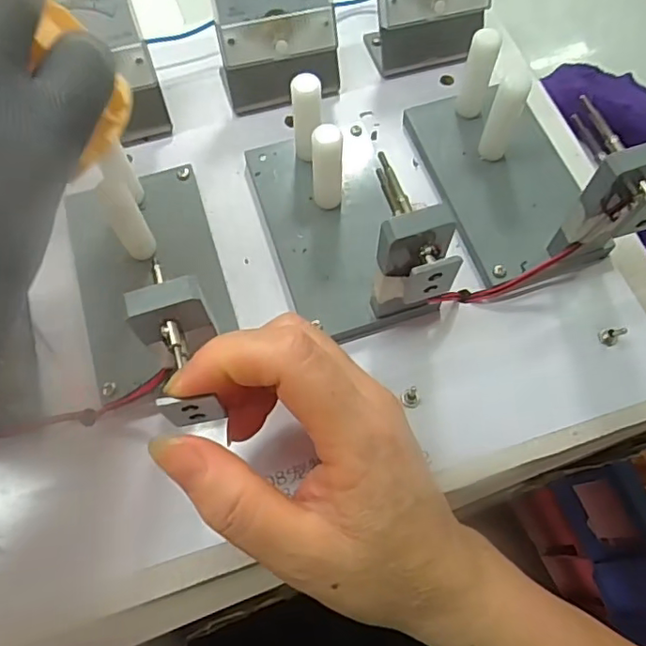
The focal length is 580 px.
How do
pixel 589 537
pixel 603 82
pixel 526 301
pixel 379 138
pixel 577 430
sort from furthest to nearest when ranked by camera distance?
pixel 589 537 > pixel 603 82 > pixel 379 138 > pixel 526 301 > pixel 577 430

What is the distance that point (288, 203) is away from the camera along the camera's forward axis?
0.31m

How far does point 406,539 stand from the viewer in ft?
0.65

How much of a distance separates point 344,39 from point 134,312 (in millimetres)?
250

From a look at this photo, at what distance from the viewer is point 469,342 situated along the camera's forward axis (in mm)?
289

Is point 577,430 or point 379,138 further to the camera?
point 379,138

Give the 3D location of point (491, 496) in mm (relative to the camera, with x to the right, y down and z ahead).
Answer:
(99, 102, 343)

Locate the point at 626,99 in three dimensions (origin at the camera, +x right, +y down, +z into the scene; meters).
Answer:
(0.207, -0.152, 0.389)

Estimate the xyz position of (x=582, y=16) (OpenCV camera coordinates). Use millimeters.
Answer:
(210, -247, 460)

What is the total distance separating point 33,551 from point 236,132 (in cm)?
23.6

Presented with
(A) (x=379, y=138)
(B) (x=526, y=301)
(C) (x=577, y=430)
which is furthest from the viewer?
(A) (x=379, y=138)

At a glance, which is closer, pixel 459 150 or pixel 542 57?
pixel 459 150

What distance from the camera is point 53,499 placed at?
0.870 feet

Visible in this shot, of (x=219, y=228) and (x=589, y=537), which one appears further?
(x=589, y=537)

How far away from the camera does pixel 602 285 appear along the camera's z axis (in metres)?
0.30

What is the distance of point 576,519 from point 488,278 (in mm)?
640

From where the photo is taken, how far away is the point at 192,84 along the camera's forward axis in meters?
0.35

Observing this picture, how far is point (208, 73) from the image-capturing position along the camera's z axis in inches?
13.87

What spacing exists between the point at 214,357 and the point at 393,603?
4.14 inches

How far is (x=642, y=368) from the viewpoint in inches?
11.02

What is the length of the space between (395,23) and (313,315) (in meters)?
0.17

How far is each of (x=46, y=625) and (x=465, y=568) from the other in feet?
0.59

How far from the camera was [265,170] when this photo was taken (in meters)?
0.32
